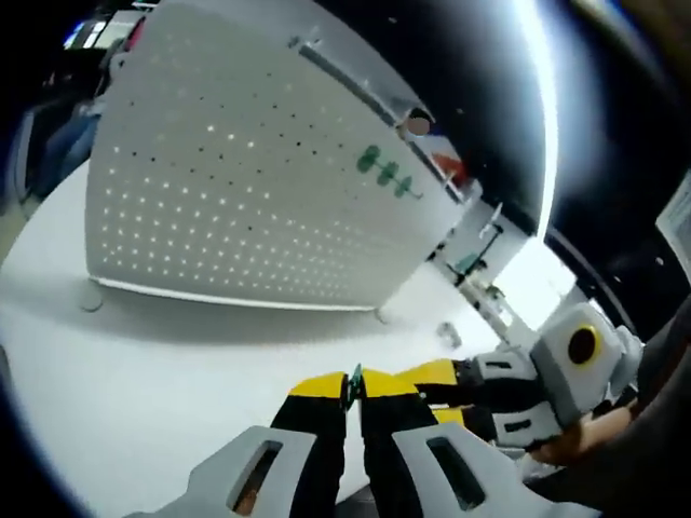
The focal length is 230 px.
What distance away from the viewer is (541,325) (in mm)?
3371

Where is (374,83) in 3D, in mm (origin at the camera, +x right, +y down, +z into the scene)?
(339, -2389, 2334)

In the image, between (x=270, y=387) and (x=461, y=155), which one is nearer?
(x=270, y=387)

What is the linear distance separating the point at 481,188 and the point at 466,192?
504 mm

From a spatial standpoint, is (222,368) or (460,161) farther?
(460,161)

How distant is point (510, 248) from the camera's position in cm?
426.8

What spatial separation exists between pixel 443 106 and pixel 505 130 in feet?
3.283

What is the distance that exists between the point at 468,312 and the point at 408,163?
1433mm

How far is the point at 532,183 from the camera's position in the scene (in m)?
2.752

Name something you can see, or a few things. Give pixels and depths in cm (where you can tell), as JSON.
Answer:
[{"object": "small green hook", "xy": [354, 377]}, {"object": "white perforated mounting plate", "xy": [249, 182], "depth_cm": 24.3}, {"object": "white table", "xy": [130, 356]}]

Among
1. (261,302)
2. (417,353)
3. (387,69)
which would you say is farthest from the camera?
(387,69)

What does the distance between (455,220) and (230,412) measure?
0.628 m

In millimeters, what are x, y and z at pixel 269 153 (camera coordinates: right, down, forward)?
(-91, -127, 231)

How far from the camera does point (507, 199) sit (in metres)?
3.913

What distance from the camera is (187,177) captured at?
7.66 inches

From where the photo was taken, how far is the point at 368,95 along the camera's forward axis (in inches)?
78.29

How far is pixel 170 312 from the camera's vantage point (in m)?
0.257

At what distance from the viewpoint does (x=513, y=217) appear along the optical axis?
14.314 feet
